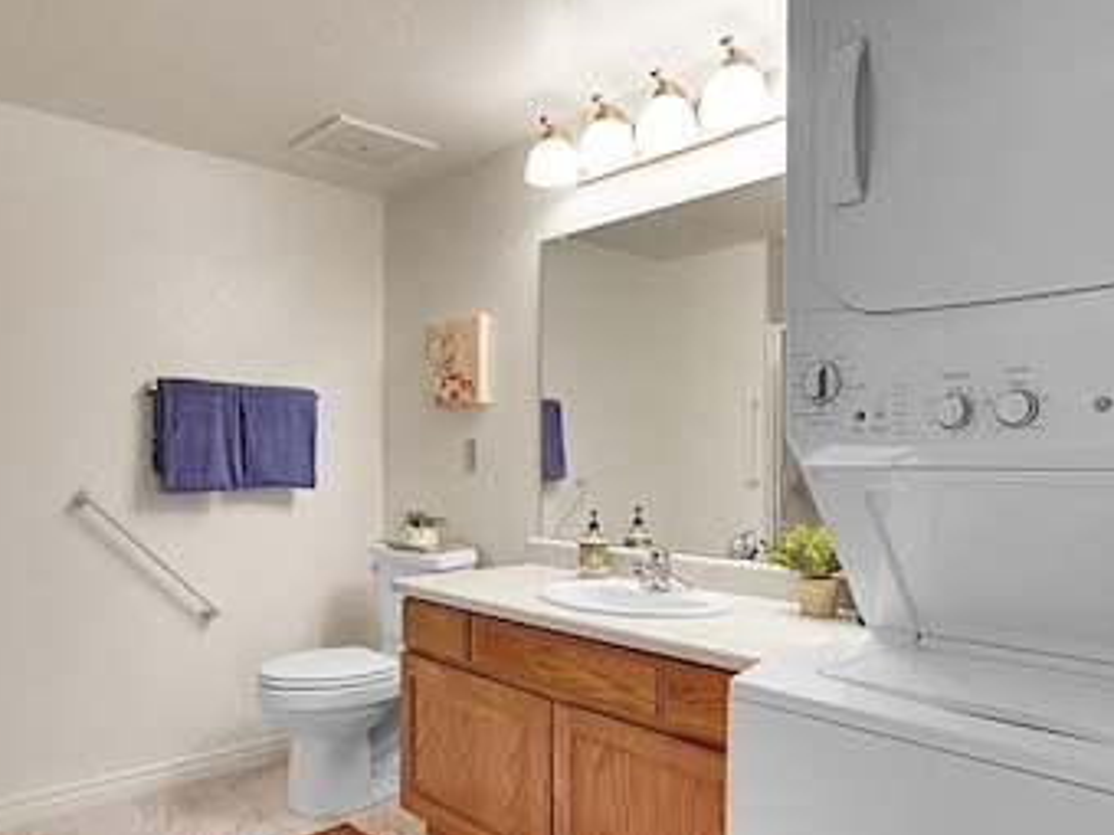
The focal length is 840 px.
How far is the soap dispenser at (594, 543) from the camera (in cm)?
259.6
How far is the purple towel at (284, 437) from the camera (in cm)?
315.2
